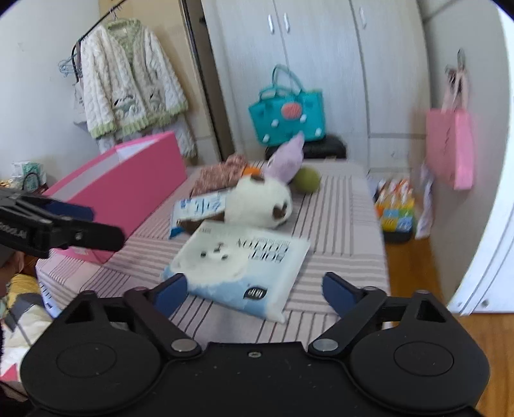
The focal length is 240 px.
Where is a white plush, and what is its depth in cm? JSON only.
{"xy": [259, 201], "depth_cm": 26.5}
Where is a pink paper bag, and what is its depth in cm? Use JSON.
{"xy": [450, 155], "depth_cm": 60.6}
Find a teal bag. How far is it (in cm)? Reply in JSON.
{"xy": [282, 112], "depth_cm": 90.1}
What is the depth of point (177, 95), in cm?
112.1
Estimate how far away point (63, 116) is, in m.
1.099
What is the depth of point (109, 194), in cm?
31.1
